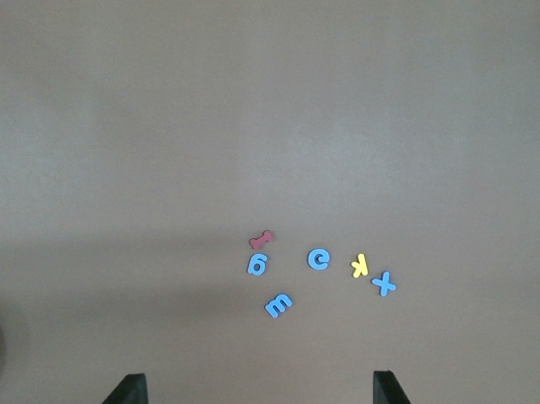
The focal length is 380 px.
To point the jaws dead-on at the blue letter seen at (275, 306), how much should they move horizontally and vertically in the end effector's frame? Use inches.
Left: 0.1 in, then down: 3.5 in.
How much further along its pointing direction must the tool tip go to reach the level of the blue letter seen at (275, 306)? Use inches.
15.9 in.
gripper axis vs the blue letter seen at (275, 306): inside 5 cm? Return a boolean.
False
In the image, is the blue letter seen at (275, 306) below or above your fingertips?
Above.
